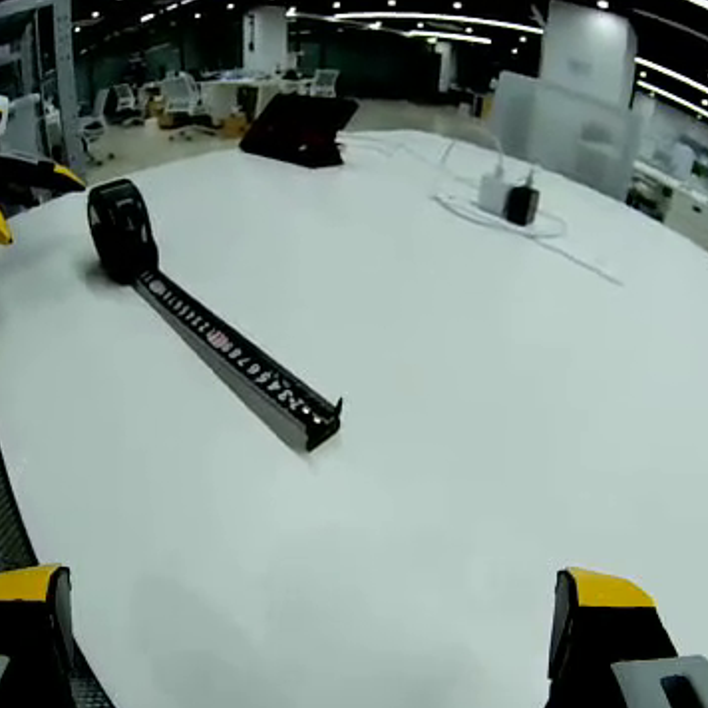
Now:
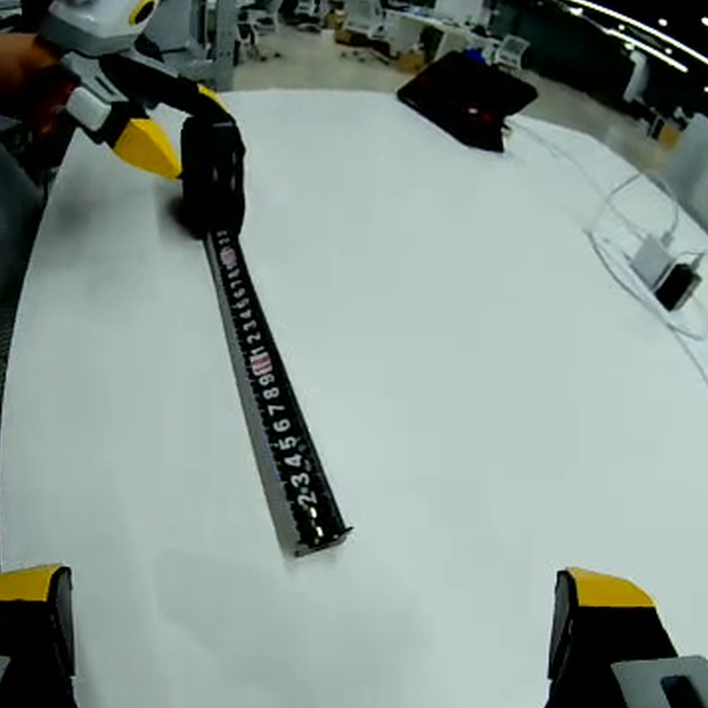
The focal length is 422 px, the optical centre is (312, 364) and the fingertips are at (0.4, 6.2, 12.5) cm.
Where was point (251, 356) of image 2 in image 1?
[209, 338]
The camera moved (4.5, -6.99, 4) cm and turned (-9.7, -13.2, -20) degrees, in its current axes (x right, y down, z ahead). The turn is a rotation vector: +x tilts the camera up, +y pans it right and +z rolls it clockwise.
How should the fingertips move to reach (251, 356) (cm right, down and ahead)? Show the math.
Same point in image 1: (209, 338)
Lens distortion: small
With the camera's turn undone = (209, 338) rotated by (9.7, 13.2, 20) degrees = (332, 250)
Shift in y = 250 - 356 = -106 px
Pixels from centre = 250 - 364 = -114 px
Depth = (focal length × move down - pixels from centre × move ahead) / shift = (422 × (-6.99) - (-114) × 4) / (-106) = (-2949.78 - (-456)) / (-106) = -2493.78 / (-106) = 23.5 cm
Right of the camera = (x - centre x) × depth / focal length = (251 - 312) × 23.5 / 422 = -3.4 cm
Down from the camera = (y - centre y) × depth / focal length = (356 - 364) × 23.5 / 422 = -0.4 cm
Offset = (right, down, depth) - fingertips = (-3.4, -0.4, 23.5) - (0.4, 6.2, 12.5) = (-3.8, -6.6, 11.0) cm
Between the fingers? no
